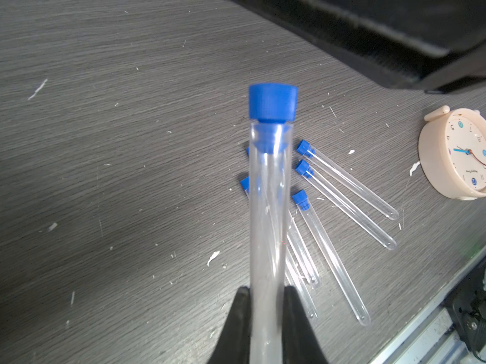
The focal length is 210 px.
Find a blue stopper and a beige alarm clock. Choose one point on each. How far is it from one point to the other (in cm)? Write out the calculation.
Blue stopper: at (299, 198), depth: about 23.2 cm
Beige alarm clock: at (460, 153), depth: about 30.3 cm
Gap in the image plane: about 25.2 cm
Depth gap = 30.3 - 23.2 = 7.1 cm
Straight-line distance = sqrt(gap in the image plane^2 + depth gap^2) = sqrt(25.2^2 + 7.1^2) = 26.2 cm
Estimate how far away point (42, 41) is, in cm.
19.5
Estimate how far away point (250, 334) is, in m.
0.08
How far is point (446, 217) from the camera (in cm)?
31.1
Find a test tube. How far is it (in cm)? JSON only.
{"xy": [306, 149], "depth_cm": 24.4}
